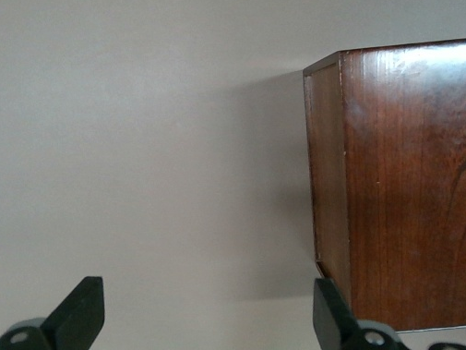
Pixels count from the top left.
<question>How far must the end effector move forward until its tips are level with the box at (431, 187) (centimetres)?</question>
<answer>24.6 centimetres more.</answer>
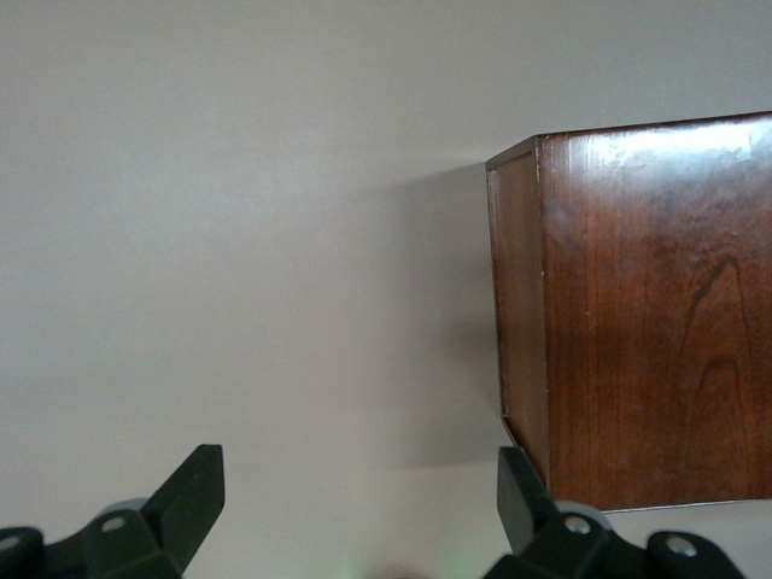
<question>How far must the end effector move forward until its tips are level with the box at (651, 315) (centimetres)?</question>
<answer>23.6 centimetres more.</answer>
